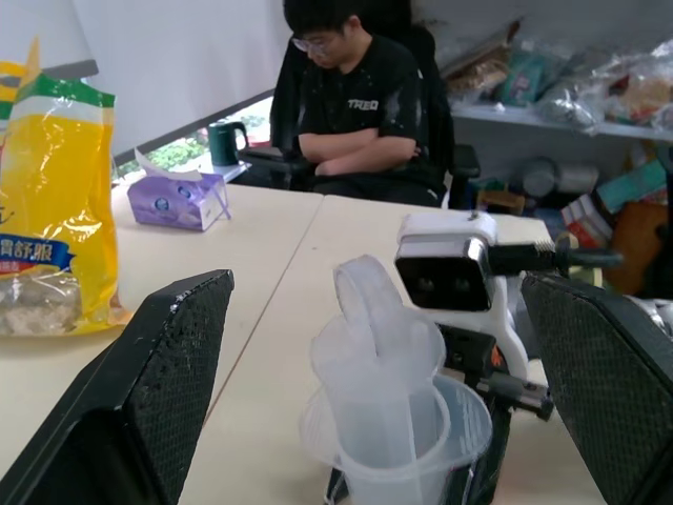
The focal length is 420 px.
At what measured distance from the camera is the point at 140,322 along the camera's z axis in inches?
2.78

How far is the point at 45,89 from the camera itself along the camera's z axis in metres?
0.377

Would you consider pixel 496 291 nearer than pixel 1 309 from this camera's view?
Yes

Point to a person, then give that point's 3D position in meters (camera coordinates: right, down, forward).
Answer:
(363, 95), at (0.074, -0.439, 1.135)

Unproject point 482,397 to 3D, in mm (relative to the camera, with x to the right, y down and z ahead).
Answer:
(66, 64, 186)

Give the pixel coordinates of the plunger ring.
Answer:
[370, 305]

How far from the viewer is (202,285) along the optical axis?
0.279 ft

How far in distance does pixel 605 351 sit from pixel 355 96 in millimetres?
1165

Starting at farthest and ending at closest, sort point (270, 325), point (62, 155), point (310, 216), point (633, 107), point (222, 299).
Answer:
point (633, 107), point (310, 216), point (270, 325), point (62, 155), point (222, 299)

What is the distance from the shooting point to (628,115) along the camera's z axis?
132.2 centimetres

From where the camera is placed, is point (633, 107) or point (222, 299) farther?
point (633, 107)

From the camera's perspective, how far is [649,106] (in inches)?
50.59

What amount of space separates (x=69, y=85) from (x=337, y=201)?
43.3cm

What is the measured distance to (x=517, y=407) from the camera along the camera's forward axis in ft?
0.591

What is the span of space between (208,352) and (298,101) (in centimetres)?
130.3

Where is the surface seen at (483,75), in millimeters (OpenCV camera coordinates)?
(509, -625, 1426)

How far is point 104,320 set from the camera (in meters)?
0.425

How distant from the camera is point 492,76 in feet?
4.676

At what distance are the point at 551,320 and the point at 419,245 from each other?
0.351 feet
